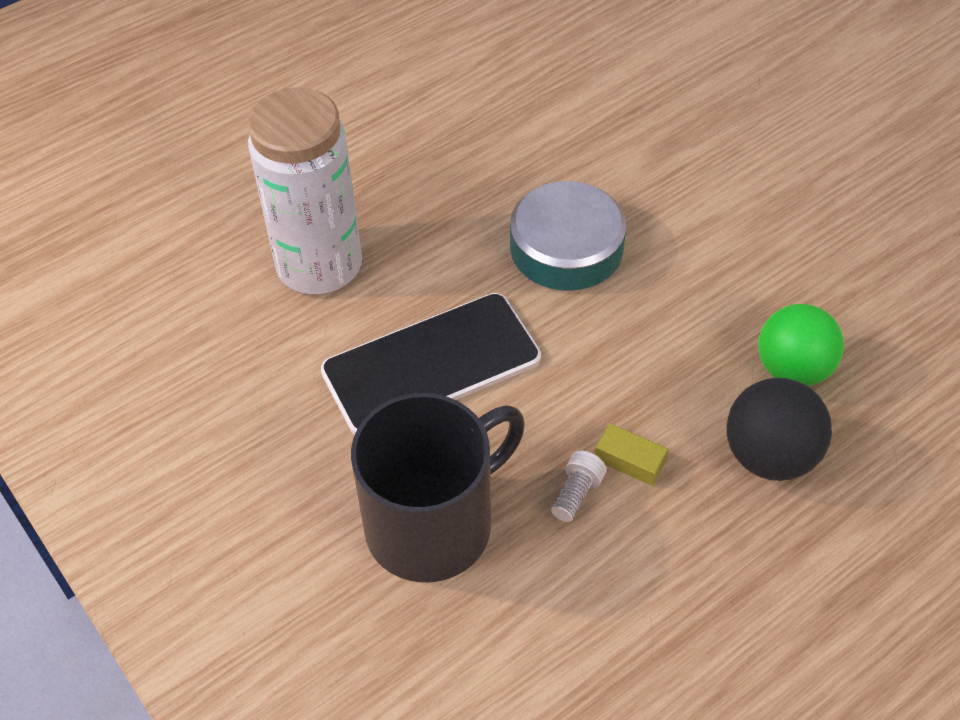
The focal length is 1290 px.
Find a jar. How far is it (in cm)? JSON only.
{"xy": [305, 189], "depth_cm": 85.3}
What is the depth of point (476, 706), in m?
0.764
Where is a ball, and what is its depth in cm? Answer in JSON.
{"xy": [801, 344], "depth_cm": 85.3}
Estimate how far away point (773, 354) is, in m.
0.865
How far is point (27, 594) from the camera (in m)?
1.834
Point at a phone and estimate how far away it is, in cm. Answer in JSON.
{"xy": [433, 358], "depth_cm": 90.4}
